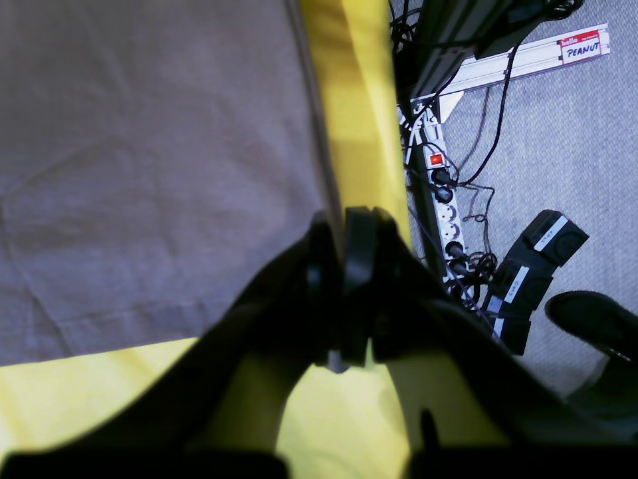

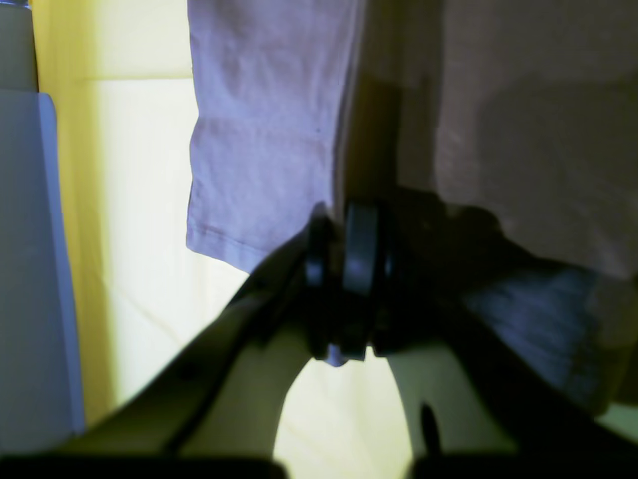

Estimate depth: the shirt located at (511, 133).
It's about 11.8 cm away.

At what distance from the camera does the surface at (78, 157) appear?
About 46.8 cm.

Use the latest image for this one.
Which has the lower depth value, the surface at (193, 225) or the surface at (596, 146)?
That would be the surface at (596, 146).

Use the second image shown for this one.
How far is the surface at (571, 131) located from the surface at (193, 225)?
I'd say 26.8 cm.

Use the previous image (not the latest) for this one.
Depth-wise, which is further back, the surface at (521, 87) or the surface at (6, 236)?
That's the surface at (521, 87).

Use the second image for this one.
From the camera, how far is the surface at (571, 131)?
Depth: 10.7 cm.

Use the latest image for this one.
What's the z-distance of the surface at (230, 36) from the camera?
22.8 cm.

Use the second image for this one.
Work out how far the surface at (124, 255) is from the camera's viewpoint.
Around 41.5 cm.

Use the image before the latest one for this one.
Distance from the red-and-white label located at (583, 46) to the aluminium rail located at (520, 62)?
roughly 13.5 cm

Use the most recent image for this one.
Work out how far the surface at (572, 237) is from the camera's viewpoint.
The camera is 10.9 cm from the surface at (572, 237).

